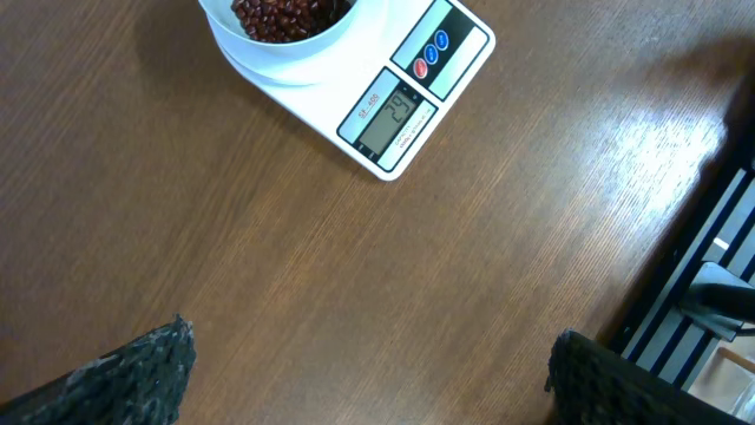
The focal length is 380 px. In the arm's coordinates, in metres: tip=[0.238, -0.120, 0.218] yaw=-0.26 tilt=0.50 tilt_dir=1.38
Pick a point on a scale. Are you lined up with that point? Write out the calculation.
Scale: pixel (371, 90)
Spot straight below the gripper: (386, 266)
Error right in the image: about -0.013 m
Error up in the image: about 0.141 m
Image right, in the arm's axes = (cos(yaw), sin(yaw)) = (cos(-0.26), sin(-0.26)) = (0.966, -0.257)
Image up, in the arm's axes = (-sin(yaw), cos(yaw)) = (0.257, 0.966)
Move = error right * image right + error up * image up = -0.013 * (0.966, -0.257) + 0.141 * (0.257, 0.966) = (0.024, 0.140) m
New position = tip + move = (0.238, -0.120) + (0.024, 0.140) = (0.262, 0.020) m
Distance to move = sqrt(0.024^2 + 0.140^2) = 0.142 m
Lined up (within 0.02 m)? 0.142 >= 0.02, so no
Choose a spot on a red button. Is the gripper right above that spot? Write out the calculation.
Red button: pixel (420, 65)
Spot straight below the gripper: (386, 266)
Error right in the image: about 0.027 m
Error up in the image: about 0.163 m
Image right, in the arm's axes = (cos(yaw), sin(yaw)) = (cos(-0.26), sin(-0.26)) = (0.966, -0.257)
Image up, in the arm's axes = (-sin(yaw), cos(yaw)) = (0.257, 0.966)
Move = error right * image right + error up * image up = 0.027 * (0.966, -0.257) + 0.163 * (0.257, 0.966) = (0.068, 0.151) m
New position = tip + move = (0.238, -0.120) + (0.068, 0.151) = (0.306, 0.031) m
Distance to move = sqrt(0.068^2 + 0.151^2) = 0.166 m
Lined up (within 0.02 m)? 0.166 >= 0.02, so no
